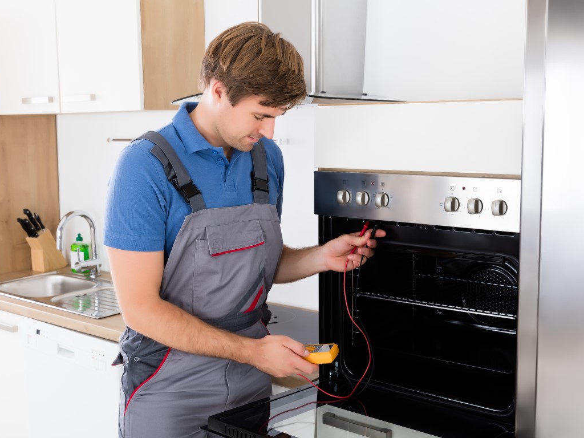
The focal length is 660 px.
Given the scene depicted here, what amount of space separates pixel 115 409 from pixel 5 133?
1.39 m

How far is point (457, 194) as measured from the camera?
1183mm

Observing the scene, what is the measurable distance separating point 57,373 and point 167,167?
1.15 metres

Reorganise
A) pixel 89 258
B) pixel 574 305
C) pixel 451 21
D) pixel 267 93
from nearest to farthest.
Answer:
1. pixel 574 305
2. pixel 267 93
3. pixel 451 21
4. pixel 89 258

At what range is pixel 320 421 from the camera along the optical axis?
124cm

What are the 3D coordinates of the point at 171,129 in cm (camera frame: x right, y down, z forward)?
(-25, -19, 136)

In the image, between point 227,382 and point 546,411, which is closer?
point 546,411

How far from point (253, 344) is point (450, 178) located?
498mm

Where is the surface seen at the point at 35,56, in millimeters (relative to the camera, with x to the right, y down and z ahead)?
(-944, -596, 2413)

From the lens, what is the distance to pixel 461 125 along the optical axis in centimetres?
116

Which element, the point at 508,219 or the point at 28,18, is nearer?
the point at 508,219

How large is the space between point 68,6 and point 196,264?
1.36 m

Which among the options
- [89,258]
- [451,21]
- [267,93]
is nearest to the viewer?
[267,93]

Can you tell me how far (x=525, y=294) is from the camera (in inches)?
41.0

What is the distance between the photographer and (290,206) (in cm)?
225

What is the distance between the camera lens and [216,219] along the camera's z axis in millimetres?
1335

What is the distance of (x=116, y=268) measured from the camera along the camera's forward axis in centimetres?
127

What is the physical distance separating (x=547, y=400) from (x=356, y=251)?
1.51 ft

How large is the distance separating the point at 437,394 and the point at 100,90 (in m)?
1.49

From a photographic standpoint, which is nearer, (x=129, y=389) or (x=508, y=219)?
(x=508, y=219)

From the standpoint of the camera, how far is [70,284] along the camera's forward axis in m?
2.71

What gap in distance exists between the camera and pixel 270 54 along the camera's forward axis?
1.22 metres

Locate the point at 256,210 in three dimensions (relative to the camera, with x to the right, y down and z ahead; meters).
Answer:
(-0.08, -0.02, 1.41)
